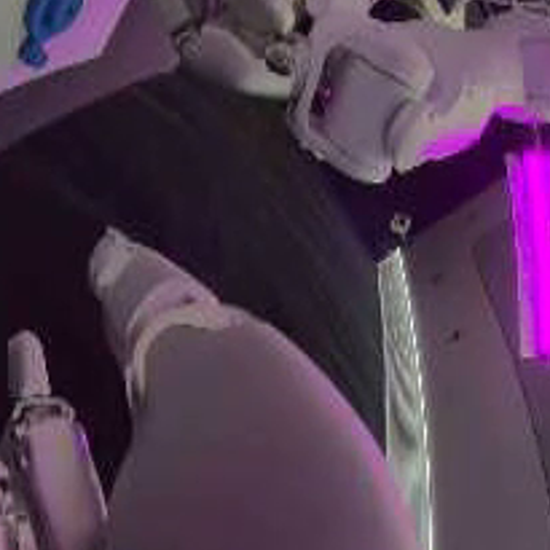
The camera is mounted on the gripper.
The estimated depth of point (382, 207) from the camera is three hundred eighteen centimetres.
When point (111, 1) and point (138, 46) are compared by distance to the camera, the closer is point (111, 1).
The camera's distance to point (87, 28) comes out to thirty-three centimetres.
